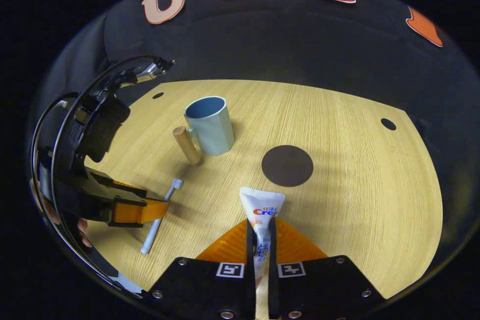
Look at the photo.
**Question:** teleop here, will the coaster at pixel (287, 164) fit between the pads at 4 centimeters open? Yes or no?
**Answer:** no

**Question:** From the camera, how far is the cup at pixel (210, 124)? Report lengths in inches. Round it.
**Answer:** It's about 8 inches away.

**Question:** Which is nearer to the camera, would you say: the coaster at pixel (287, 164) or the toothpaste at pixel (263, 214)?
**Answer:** The toothpaste, it seems.

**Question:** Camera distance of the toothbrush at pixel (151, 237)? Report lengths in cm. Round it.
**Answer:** 16 centimeters from the camera.

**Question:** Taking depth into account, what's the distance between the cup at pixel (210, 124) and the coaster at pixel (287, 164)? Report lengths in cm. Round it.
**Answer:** Best guess: 13 centimeters.

